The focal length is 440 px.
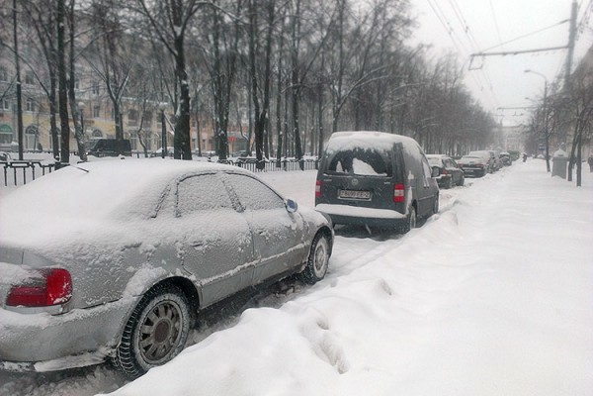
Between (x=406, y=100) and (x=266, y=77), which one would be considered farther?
(x=406, y=100)

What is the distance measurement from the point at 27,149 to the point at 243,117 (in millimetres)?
30758

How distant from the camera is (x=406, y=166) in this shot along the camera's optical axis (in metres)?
8.03

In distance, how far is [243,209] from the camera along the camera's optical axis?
423 centimetres

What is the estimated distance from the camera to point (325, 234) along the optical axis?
572cm

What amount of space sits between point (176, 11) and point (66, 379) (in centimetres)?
1640

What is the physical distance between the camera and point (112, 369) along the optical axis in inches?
130

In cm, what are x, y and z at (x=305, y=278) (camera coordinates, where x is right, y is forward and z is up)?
(11, 535, -97)

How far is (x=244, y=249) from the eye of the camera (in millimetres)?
4039

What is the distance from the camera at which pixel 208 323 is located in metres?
4.17

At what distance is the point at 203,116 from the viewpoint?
185 ft

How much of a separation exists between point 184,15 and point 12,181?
9387 millimetres

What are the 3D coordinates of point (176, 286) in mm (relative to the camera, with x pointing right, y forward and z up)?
(-915, 3369, -674)

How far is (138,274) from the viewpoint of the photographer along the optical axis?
2994 millimetres

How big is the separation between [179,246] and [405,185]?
5386 millimetres

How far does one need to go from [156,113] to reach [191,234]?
181 feet

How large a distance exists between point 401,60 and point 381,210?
3212 cm

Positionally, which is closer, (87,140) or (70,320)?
(70,320)

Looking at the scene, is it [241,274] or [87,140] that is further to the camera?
[87,140]

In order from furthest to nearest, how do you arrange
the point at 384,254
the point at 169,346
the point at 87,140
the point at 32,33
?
the point at 87,140 > the point at 32,33 > the point at 384,254 > the point at 169,346

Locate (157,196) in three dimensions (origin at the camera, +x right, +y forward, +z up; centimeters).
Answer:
(-107, 339, 1)

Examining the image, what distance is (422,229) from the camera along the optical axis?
8.07m

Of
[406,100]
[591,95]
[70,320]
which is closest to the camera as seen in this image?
[70,320]
